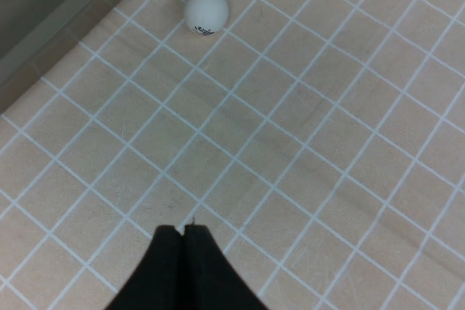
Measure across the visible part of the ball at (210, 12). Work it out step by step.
True size: about 3.7 cm
Edge pixels: (184, 12), (228, 12)
Apparent size = 228 - 184 = 44 px
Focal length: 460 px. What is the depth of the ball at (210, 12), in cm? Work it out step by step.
Depth = focal length * true size / apparent size = 460 * 3.7 / 44 = 38.7 cm
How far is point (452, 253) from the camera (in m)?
0.36
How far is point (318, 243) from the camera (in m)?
0.36
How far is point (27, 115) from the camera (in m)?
0.39
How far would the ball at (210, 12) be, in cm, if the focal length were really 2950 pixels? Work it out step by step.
Depth = focal length * true size / apparent size = 2950 * 3.7 / 44 = 248.1 cm
